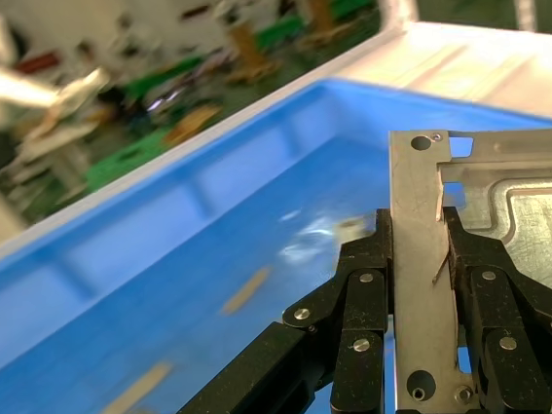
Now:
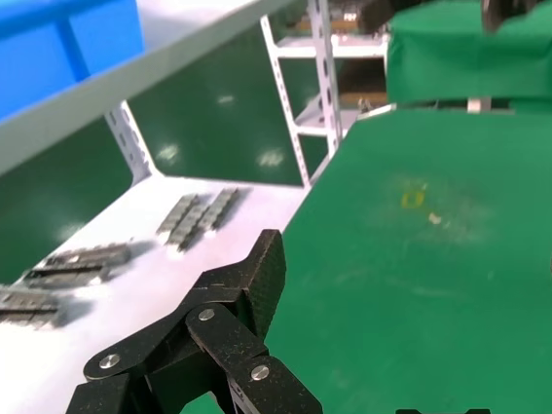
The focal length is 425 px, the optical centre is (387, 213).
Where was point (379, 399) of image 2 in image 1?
out of view
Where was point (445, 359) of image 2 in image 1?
out of view
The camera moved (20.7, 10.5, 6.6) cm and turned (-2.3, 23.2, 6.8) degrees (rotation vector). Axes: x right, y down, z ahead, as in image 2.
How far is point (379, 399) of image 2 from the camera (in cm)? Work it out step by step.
Match in image 1: out of view, so can't triangulate
Depth ≈ 42.8 cm
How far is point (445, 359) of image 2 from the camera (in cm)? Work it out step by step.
Match in image 1: out of view, so can't triangulate
Depth ≈ 46.0 cm
